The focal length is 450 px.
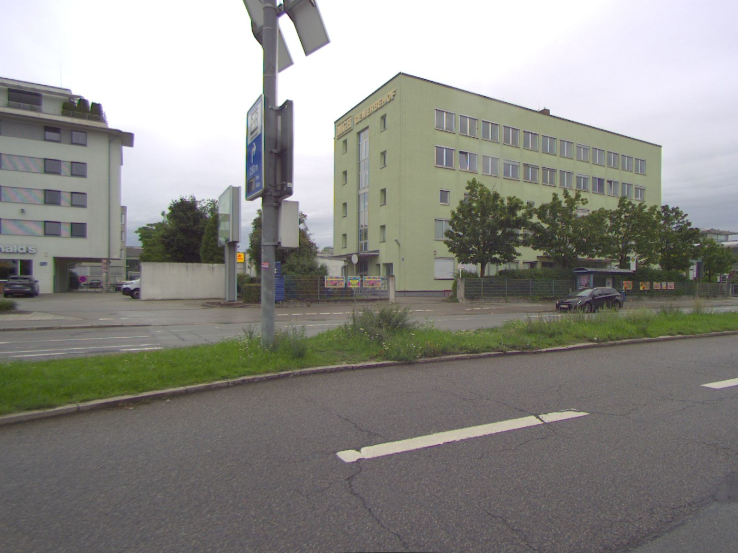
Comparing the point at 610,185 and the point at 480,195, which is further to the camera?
the point at 610,185

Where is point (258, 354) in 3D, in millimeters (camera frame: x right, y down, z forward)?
(-1695, 1149, 7064)

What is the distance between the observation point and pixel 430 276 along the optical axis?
4120 cm

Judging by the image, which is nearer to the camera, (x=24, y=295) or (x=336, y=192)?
(x=24, y=295)

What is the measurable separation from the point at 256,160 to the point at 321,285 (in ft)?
62.5

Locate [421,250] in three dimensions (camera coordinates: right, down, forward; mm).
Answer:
(4795, -2304, 40841)

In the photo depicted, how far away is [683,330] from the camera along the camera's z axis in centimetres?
1187

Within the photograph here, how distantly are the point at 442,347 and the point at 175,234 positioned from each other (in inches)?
1420

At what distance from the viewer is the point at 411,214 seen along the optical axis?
132ft

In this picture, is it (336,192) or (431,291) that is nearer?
(431,291)

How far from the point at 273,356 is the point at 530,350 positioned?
5154 mm

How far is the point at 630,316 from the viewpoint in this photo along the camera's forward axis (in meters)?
13.0

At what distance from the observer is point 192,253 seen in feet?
134

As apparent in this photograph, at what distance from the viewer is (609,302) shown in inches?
534

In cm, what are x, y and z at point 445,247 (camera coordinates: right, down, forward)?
(713, -259, 4200)

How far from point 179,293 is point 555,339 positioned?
26884 millimetres

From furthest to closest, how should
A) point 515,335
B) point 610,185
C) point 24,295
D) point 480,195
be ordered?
point 610,185, point 24,295, point 480,195, point 515,335

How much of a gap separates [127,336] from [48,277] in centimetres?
3759

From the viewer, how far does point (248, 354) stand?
7.05m

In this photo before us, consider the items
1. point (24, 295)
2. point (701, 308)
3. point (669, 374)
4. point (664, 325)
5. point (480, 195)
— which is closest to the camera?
point (669, 374)

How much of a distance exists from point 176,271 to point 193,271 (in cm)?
105

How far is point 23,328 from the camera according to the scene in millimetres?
15581

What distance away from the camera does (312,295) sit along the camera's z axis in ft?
84.2
